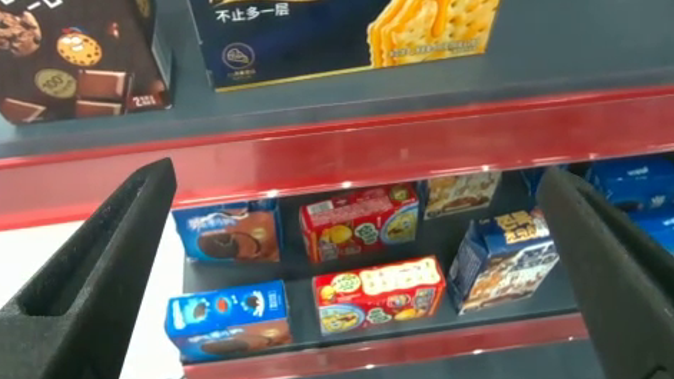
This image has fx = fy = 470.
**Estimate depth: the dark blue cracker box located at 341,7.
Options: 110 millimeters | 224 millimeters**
224 millimeters

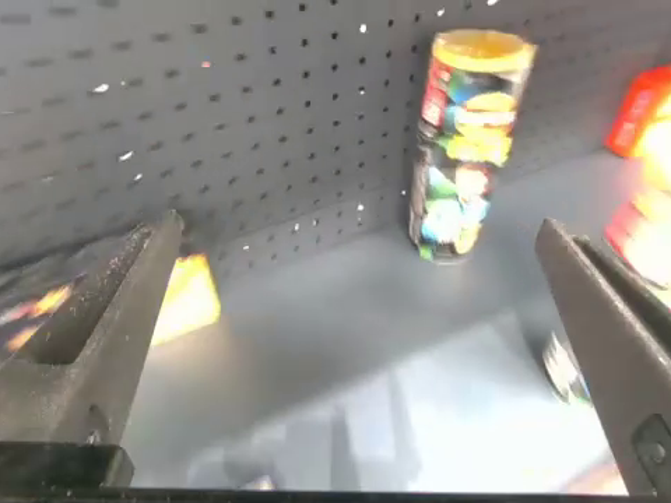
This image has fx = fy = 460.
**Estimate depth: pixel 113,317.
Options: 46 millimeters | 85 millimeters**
85 millimeters

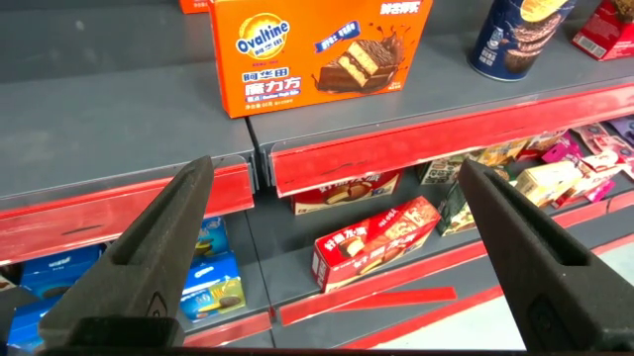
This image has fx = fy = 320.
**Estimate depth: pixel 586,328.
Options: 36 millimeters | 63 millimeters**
63 millimeters

